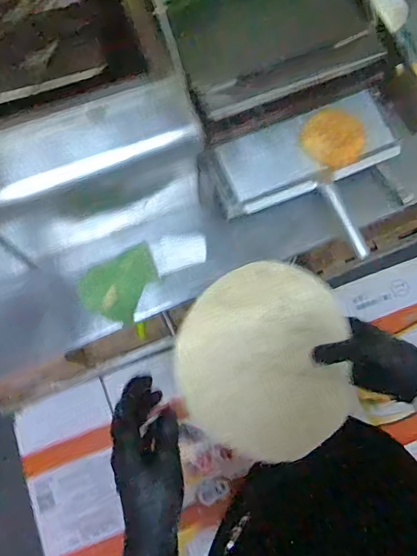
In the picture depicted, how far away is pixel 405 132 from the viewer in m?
0.79

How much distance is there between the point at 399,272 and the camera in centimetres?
159.6

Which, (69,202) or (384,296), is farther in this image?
(384,296)

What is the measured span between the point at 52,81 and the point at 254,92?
32.5 cm

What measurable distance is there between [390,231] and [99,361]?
3.472ft

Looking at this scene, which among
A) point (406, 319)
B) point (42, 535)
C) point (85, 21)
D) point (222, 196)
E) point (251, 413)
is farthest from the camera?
point (406, 319)

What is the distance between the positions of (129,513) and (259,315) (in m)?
0.24

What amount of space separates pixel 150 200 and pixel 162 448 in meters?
0.49

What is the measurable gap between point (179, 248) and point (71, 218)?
0.21 meters

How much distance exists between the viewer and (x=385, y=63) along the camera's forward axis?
764mm

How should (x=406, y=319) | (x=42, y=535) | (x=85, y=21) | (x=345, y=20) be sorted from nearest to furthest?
(x=85, y=21), (x=345, y=20), (x=42, y=535), (x=406, y=319)

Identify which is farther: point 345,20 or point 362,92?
point 345,20

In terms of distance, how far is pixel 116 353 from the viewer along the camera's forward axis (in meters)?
1.40

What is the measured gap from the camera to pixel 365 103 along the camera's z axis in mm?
800

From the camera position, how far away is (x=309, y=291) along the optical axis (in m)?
0.50

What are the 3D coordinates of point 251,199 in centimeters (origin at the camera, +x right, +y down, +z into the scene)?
(7.3, -13.4, 73.9)

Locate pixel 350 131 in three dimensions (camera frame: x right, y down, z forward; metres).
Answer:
(0.244, -0.253, 0.751)

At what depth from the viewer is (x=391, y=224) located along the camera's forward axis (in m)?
1.46

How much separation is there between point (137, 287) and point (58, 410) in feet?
3.12

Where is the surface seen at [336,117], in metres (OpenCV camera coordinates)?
(0.222, -0.278, 0.756)

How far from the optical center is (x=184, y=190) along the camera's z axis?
0.78m

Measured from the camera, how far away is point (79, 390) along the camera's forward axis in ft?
5.13

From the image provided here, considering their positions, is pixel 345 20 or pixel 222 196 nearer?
pixel 222 196
